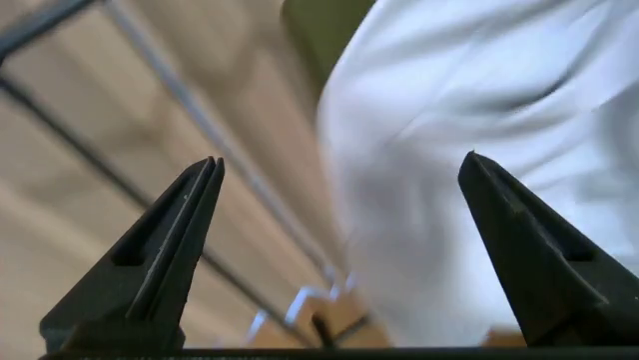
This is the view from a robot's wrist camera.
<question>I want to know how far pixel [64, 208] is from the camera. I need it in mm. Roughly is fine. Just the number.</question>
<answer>694</answer>
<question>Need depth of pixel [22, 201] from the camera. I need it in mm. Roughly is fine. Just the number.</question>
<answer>651</answer>
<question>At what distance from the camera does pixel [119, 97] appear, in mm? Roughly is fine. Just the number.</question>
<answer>591</answer>
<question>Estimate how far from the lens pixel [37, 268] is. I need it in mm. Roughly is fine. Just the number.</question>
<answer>757</answer>
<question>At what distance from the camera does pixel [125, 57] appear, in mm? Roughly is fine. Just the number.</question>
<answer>561</answer>
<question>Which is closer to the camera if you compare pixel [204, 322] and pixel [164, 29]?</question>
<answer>pixel [164, 29]</answer>
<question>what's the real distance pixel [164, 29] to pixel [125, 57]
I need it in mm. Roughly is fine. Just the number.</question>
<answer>88</answer>
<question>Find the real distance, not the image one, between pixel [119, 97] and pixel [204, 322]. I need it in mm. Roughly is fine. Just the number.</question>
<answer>834</answer>
